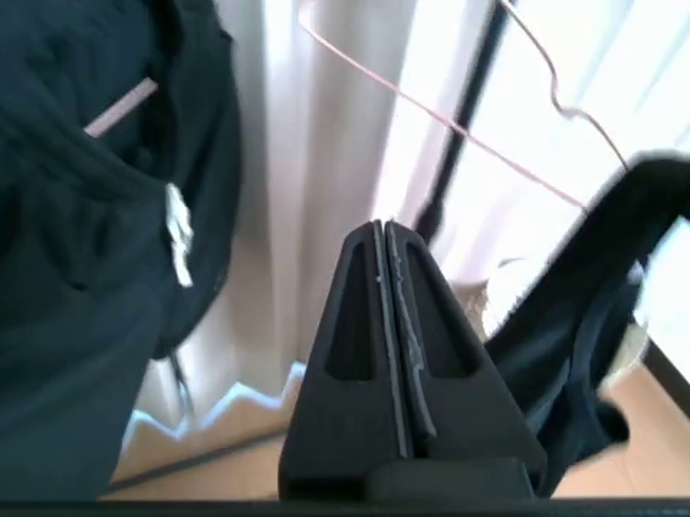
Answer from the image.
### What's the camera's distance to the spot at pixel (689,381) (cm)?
137.7

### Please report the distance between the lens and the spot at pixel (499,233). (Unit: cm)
109.0

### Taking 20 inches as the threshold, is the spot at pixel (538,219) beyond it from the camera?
yes

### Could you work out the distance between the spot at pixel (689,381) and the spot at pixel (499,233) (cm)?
83.8

